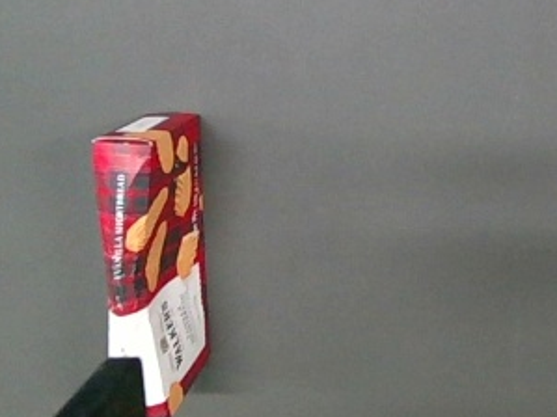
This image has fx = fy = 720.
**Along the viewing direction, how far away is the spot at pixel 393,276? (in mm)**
Somewhere near 568 millimeters.

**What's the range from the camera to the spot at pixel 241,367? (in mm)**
It's roughly 608 millimeters from the lens.

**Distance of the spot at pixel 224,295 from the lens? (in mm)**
594 millimeters, roughly.

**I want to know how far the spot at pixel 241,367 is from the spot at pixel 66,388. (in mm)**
About 168 millimeters.

